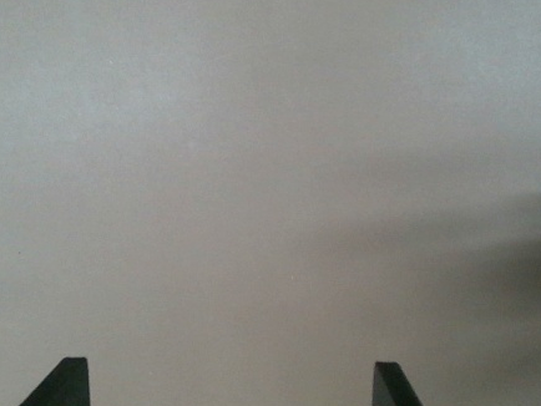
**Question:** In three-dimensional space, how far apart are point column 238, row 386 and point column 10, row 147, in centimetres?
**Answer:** approx 42.2 cm

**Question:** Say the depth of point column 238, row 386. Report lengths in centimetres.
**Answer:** I'd say 63.9 cm.

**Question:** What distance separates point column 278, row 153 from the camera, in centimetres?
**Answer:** Depth: 59.4 cm.

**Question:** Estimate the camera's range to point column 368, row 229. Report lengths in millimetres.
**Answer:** Estimated at 610 mm.

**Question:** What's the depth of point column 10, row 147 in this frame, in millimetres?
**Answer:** The depth is 587 mm.

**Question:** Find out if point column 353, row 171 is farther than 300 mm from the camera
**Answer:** Yes.

